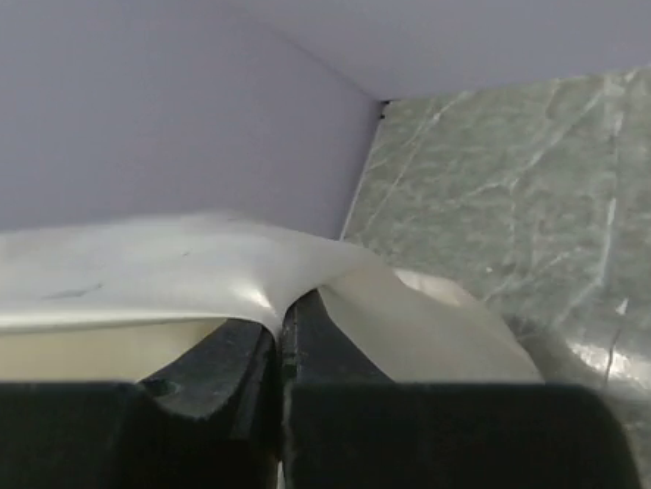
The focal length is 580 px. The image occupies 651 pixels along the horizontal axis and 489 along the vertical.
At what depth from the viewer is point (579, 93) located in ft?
2.378

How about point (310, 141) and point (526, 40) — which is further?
point (310, 141)

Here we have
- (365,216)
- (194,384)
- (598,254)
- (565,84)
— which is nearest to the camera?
(194,384)

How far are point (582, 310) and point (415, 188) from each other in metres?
0.342

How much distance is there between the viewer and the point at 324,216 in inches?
41.46

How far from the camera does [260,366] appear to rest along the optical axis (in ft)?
0.276

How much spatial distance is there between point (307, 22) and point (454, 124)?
0.274m

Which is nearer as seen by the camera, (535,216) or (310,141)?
(535,216)

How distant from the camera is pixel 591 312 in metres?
0.624

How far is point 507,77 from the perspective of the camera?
813mm

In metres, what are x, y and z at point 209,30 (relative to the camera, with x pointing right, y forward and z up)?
(-0.184, 0.886, 0.339)

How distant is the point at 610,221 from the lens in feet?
2.100

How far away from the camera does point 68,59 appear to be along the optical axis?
0.773 metres

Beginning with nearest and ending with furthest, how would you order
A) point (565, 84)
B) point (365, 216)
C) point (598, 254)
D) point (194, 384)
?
point (194, 384), point (598, 254), point (565, 84), point (365, 216)

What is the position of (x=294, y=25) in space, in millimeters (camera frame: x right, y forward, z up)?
(-49, 890, 346)

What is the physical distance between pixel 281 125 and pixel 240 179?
4.77 inches

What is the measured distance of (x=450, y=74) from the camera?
870 millimetres

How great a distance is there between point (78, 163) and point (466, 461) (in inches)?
33.70

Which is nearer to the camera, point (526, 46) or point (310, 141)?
point (526, 46)

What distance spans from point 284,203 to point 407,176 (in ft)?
0.722

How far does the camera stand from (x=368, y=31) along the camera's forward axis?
824 millimetres

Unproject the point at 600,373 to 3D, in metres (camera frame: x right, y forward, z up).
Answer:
(0.276, 0.596, -0.130)

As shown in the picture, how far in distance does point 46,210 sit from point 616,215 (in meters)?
0.719
